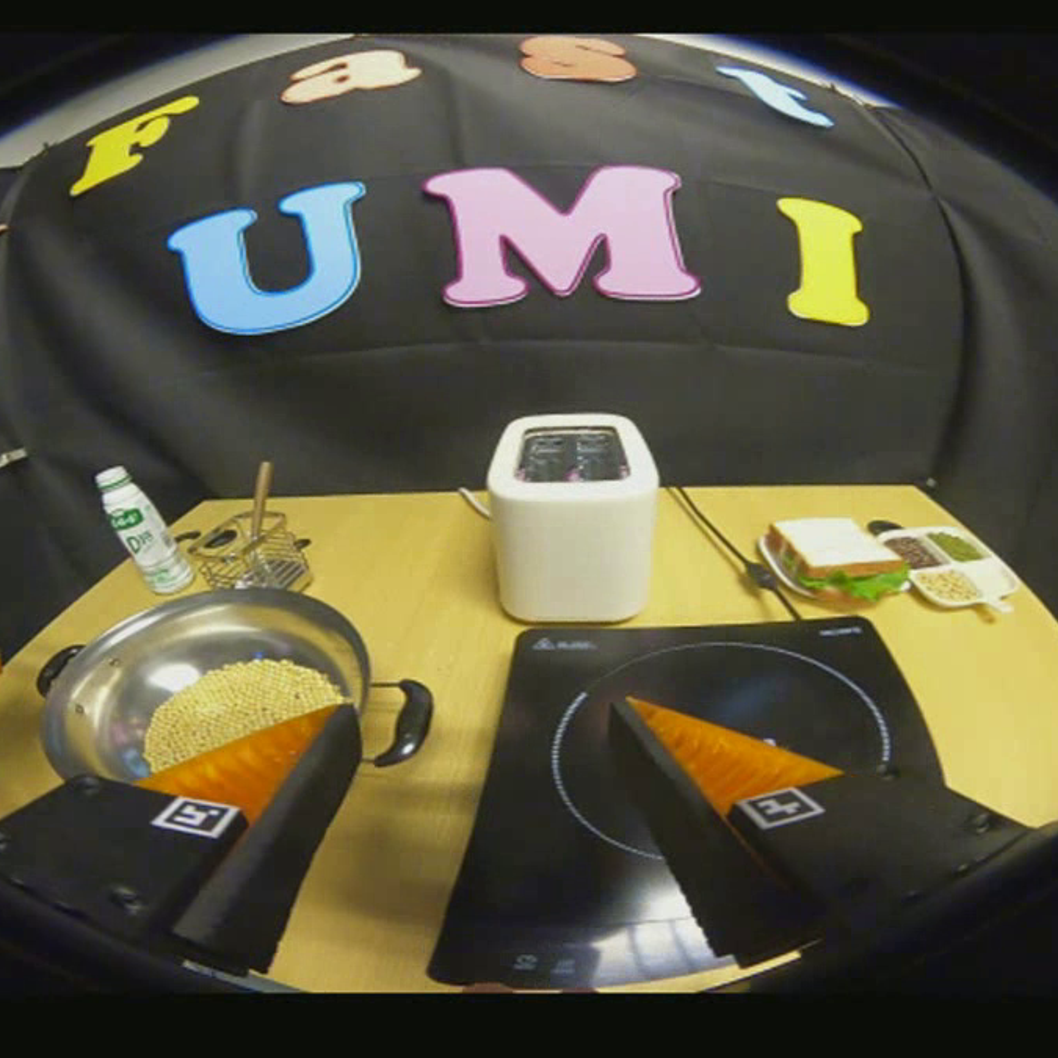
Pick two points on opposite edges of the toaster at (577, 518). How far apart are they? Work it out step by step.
Actual span ≈ 12.0 cm
Edge pixels: (489, 518), (655, 518)
Apparent span = 655 − 489 = 166 px
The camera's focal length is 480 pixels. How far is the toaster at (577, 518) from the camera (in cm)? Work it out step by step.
Depth = focal length × actual span ÷ apparent span = 480 × 12.0 ÷ 166 = 34.7 cm
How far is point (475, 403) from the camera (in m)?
0.691
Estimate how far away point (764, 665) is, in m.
0.261
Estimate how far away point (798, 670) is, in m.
0.248
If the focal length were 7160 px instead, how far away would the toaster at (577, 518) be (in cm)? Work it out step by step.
Depth = focal length × actual span ÷ apparent span = 7160 × 12.0 ÷ 166 = 517.6 cm
